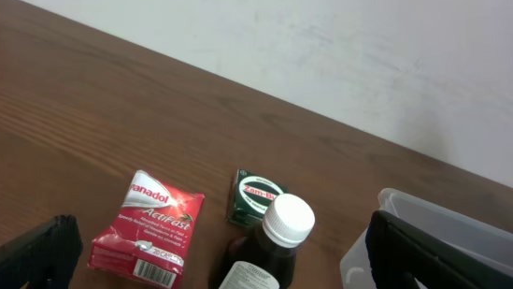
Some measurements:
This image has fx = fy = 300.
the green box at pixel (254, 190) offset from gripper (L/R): Right: 4.3 cm
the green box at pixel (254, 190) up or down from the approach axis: Down
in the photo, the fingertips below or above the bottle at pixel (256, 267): Above
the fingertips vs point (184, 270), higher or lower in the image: Higher
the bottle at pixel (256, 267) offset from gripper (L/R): Right: 2.8 cm
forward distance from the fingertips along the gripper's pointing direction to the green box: 19.6 cm
